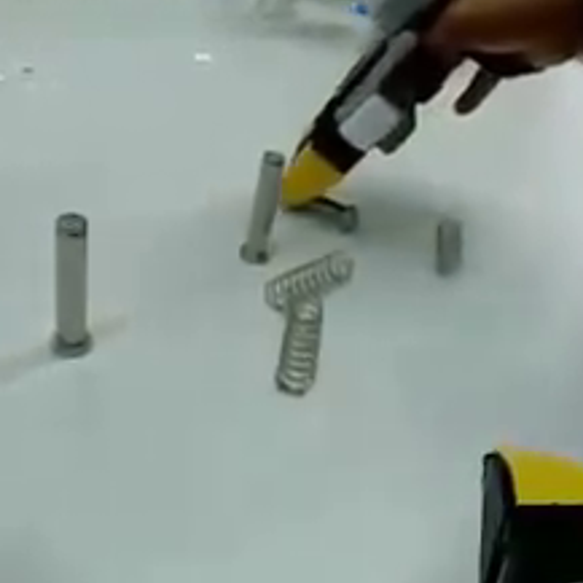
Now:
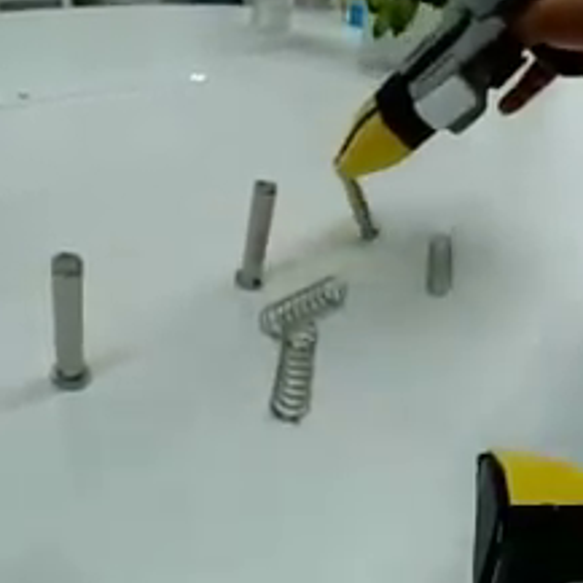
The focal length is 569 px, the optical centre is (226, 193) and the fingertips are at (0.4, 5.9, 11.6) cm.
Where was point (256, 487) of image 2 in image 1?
[259, 462]
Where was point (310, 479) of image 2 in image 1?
[312, 460]
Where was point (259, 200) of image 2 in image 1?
[267, 171]
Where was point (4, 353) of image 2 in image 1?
[5, 319]
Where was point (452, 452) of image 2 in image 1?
[459, 432]
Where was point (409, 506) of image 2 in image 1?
[415, 486]
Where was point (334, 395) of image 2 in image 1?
[338, 371]
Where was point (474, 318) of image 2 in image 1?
[482, 297]
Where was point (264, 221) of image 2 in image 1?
[271, 193]
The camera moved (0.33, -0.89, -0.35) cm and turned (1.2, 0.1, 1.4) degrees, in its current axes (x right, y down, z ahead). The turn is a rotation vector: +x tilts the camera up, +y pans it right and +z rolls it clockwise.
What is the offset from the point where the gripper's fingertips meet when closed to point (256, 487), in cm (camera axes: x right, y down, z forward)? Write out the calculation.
In image 1: (259, 462)
Lens distortion: too large to triangulate
Depth by eye ≈ 18.5 cm
Right of the camera ≈ 1.1 cm
Down from the camera ≈ 10.6 cm
From the fingertips = (right, down, depth) - fingertips = (1.1, 10.6, 18.5) - (0.4, 5.9, 11.6) = (0.7, 4.7, 6.9) cm
Between the fingers? no
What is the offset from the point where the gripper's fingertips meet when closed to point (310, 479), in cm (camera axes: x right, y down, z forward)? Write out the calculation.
In image 1: (312, 460)
Lens distortion: too large to triangulate
Depth by eye ≈ 19.1 cm
Right of the camera ≈ 3.1 cm
Down from the camera ≈ 10.6 cm
From the fingertips = (right, down, depth) - fingertips = (3.1, 10.6, 19.1) - (0.4, 5.9, 11.6) = (2.7, 4.7, 7.5) cm
Between the fingers? no
